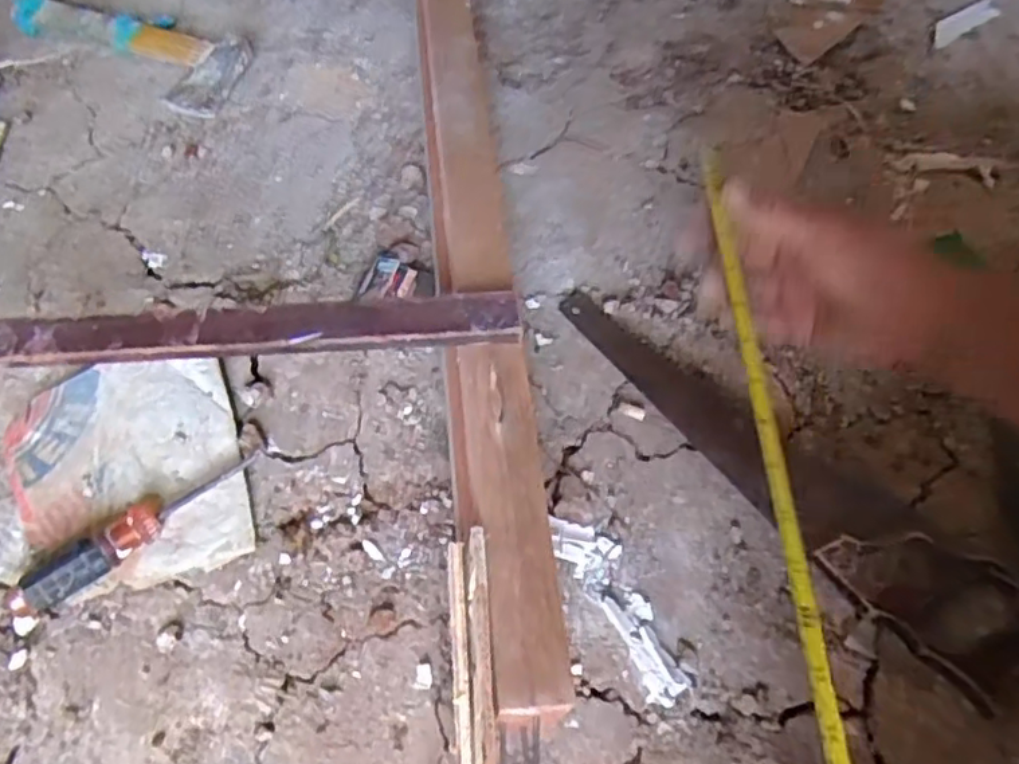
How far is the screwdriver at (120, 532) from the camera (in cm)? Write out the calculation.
Edges: (8, 606), (260, 454)
True span across the line of sight ≈ 21.6 cm
Span in pixels = √((260 − 8)² + (606 − 454)²) = 294 px
Focal length ≈ 770 px
Depth = focal length × true span / span in pixels = 770 × 21.6 / 294 = 56.6 cm
